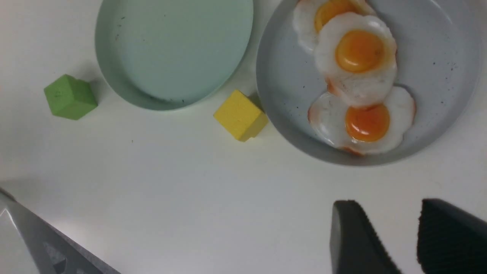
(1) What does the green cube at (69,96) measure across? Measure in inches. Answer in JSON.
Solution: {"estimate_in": 2.0}
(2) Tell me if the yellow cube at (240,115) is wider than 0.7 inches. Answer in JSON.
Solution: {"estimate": true}
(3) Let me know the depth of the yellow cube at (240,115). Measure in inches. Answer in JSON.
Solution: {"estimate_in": 12.5}
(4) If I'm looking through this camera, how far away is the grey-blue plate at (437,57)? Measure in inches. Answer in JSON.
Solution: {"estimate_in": 11.8}
